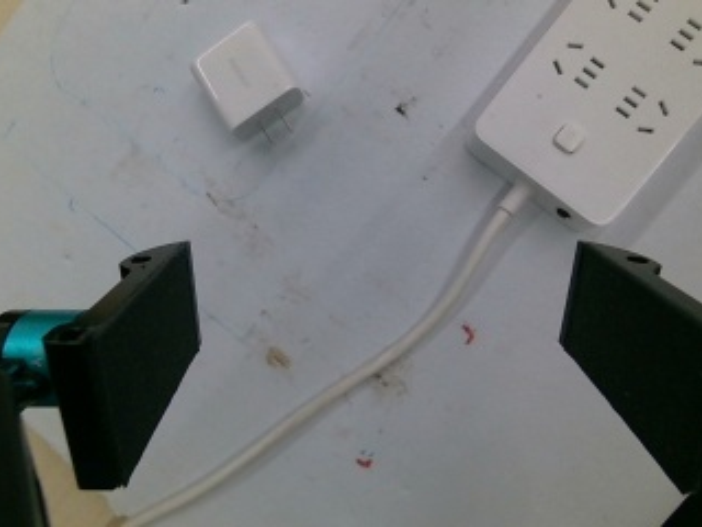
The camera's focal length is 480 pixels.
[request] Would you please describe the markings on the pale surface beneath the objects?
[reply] It has brownish and dark smudges, faint blue lines and a couple of small red marks.
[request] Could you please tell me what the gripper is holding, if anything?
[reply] Nothing; the gripper is empty.
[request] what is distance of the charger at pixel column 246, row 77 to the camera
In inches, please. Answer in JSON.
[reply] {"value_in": 10.3}
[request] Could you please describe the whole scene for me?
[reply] Two black gripper jaws are open over a pale, stained surface. A white plug-in adapter lies toward the upper left, and a white power strip sits at the upper right. The strip's white cord curves down toward the lower left.
